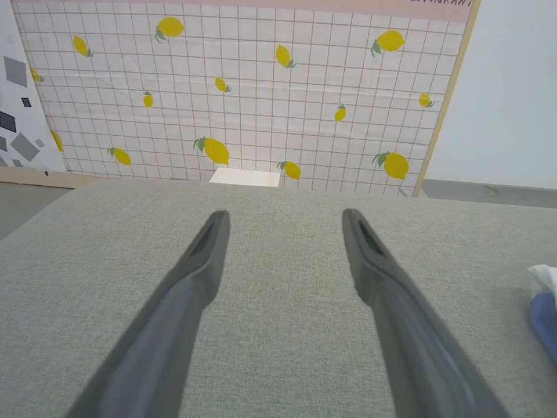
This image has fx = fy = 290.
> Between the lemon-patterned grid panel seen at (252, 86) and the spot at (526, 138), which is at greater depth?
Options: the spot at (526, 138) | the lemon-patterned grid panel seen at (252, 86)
the spot at (526, 138)
